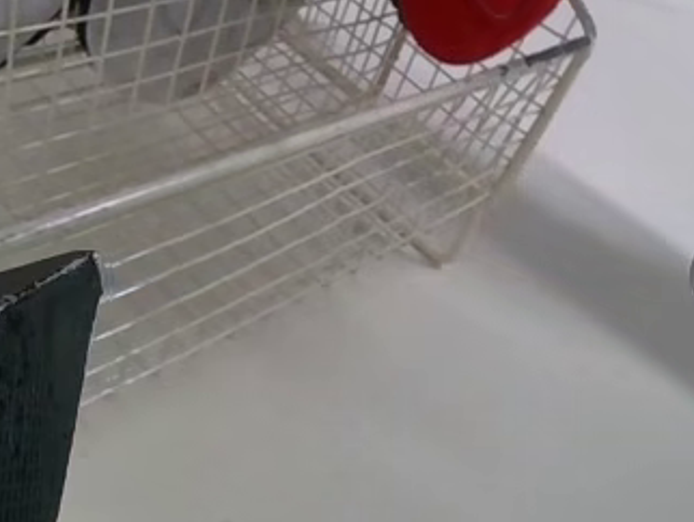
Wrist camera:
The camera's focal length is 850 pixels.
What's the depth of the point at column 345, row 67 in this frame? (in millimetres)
~347 mm
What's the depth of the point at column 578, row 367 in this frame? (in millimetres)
~310 mm
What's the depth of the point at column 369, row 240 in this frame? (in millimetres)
~318 mm
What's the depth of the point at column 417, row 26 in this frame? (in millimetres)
~228 mm
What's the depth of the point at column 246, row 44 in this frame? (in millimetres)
~277 mm
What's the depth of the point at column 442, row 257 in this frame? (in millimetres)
~323 mm
